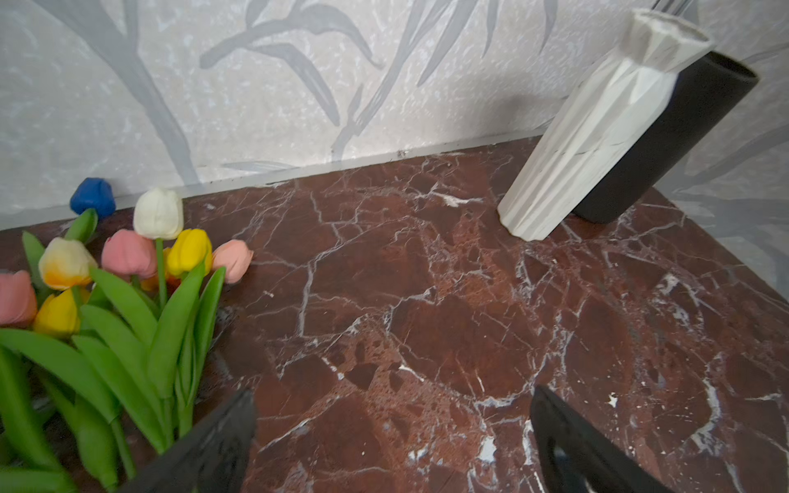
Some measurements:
Question: Does a tool sliding straight from the white ribbed vase to the white tulip at (160,206) move toward the image's right edge?
Answer: no

Question: With x counting up from the image's left edge, would assigning the yellow tulip at (190,252)'s x to the white ribbed vase by mistake give an x that is too large or too small?
Answer: too small

Question: Turning the photo 90 degrees so its right edge becomes the bottom, would the white tulip at (160,206) be above or below the gripper?
Answer: above

